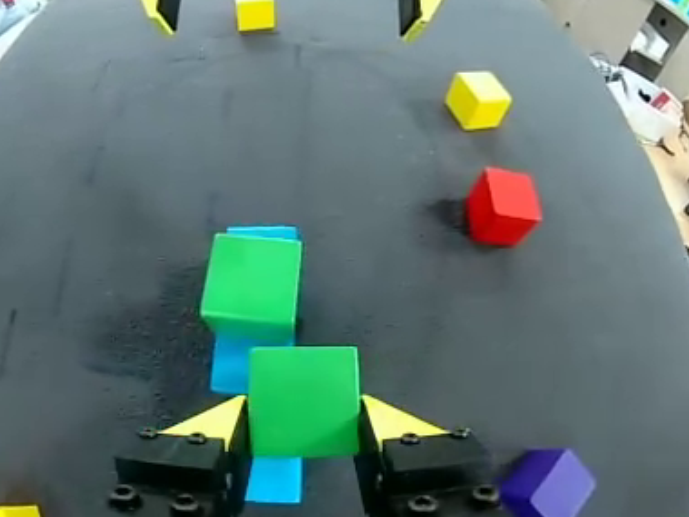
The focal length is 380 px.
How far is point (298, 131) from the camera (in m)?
0.230
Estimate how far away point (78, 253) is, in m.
0.190
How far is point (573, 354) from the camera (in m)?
0.171
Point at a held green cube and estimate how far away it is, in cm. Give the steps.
Pixel: (303, 398)
Edges: (246, 408), (362, 396)
Size in pixels = √((362 - 246)² + (408 - 396)²) = 117 px
True size ≈ 3.2 cm
Depth = focal length × true size / size in pixels = 380 × 3.2 / 117 = 10.4 cm
